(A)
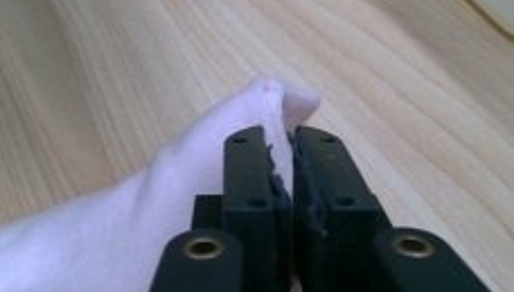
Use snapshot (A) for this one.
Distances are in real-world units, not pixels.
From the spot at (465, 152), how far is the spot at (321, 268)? 125 millimeters
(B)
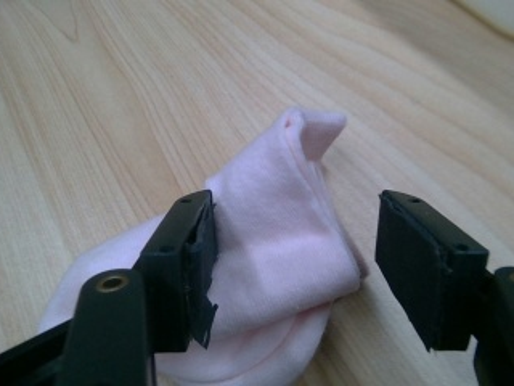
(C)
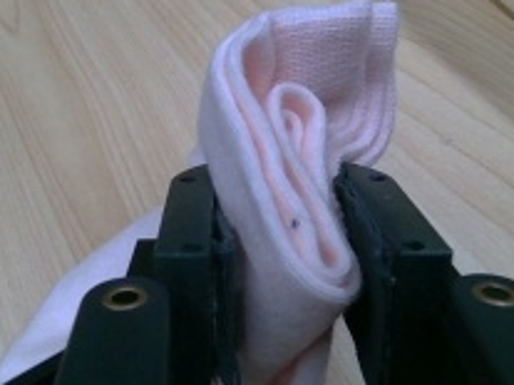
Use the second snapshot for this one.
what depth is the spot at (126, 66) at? 173 millimeters
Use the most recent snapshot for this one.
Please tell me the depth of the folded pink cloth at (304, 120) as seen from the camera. 97 millimeters
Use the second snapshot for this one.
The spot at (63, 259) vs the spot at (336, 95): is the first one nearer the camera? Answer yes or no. Yes
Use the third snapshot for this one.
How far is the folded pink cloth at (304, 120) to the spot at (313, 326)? 36 millimeters
